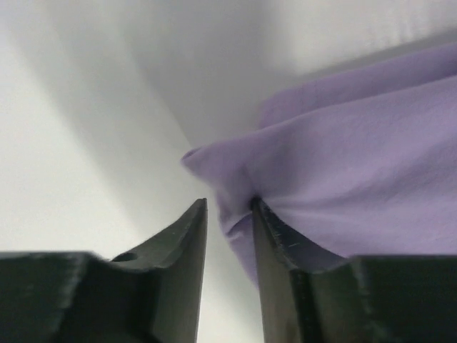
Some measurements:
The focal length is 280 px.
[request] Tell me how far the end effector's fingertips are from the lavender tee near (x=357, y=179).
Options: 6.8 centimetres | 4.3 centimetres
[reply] 6.8 centimetres
